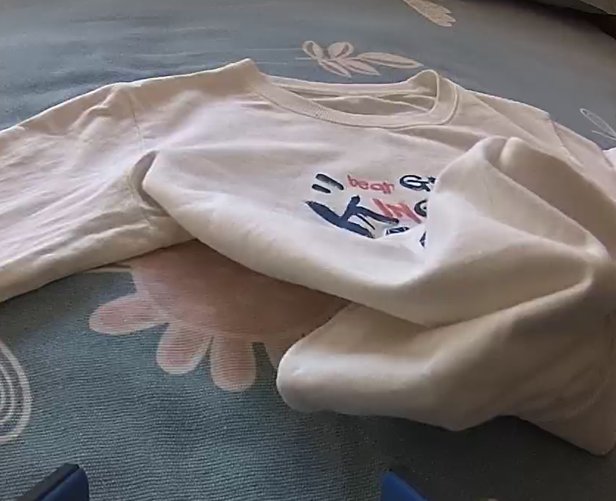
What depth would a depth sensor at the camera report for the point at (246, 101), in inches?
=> 15.5 inches.
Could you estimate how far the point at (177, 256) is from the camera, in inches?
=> 10.2 inches.
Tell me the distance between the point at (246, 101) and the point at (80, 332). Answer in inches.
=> 9.3 inches.
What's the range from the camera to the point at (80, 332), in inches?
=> 8.5 inches.
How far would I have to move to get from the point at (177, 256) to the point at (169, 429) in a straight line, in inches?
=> 3.7 inches.
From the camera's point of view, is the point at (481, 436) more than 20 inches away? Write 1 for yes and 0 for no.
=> 0
